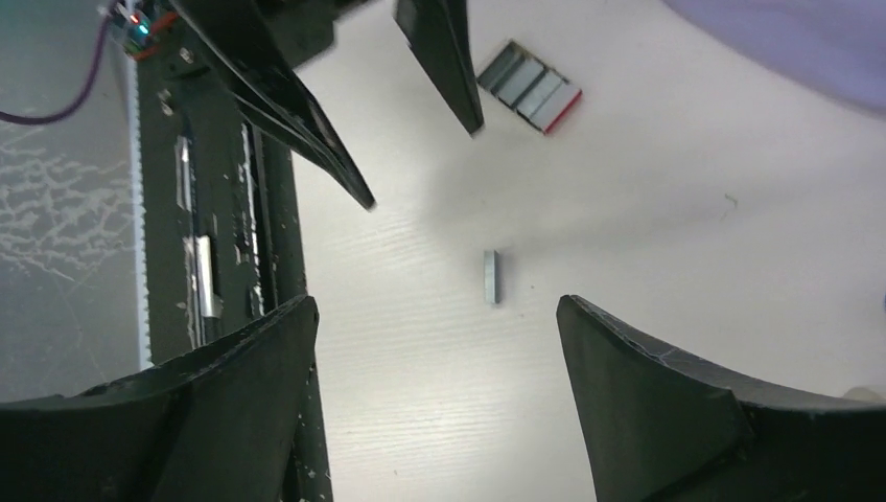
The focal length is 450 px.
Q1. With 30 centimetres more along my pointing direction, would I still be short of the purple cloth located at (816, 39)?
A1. No

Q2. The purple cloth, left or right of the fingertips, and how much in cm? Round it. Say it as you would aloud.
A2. Right twenty-two centimetres

